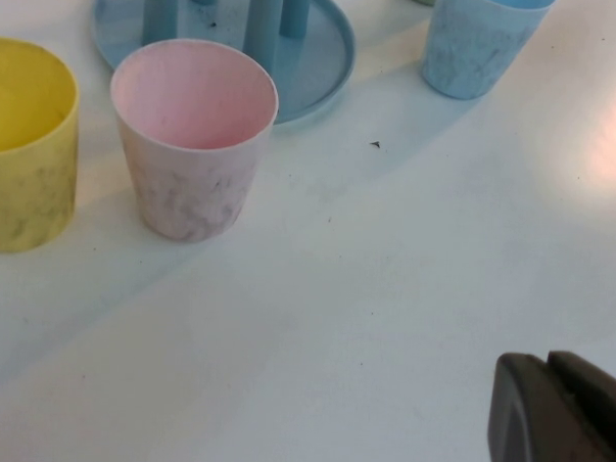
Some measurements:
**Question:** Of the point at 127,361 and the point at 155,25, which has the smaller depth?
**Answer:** the point at 127,361

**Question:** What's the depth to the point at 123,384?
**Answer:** 29.8 centimetres

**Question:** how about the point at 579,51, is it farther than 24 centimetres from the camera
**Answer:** yes

